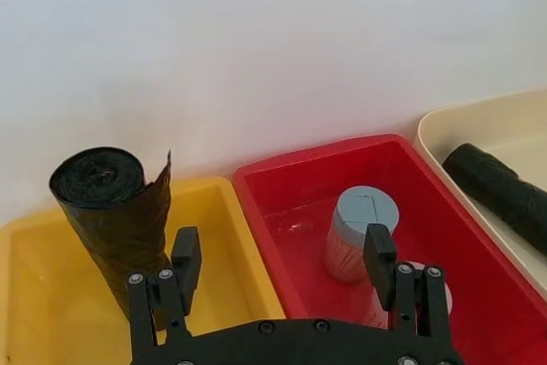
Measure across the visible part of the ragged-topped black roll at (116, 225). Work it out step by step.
Real span: about 5.7 cm
Endpoints: (84, 245), (169, 194)
Span in pixels = sqrt((169 - 84)^2 + (245 - 194)^2) = 99 px
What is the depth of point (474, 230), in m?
0.334
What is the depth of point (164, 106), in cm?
29.4
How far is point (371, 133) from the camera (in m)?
0.416
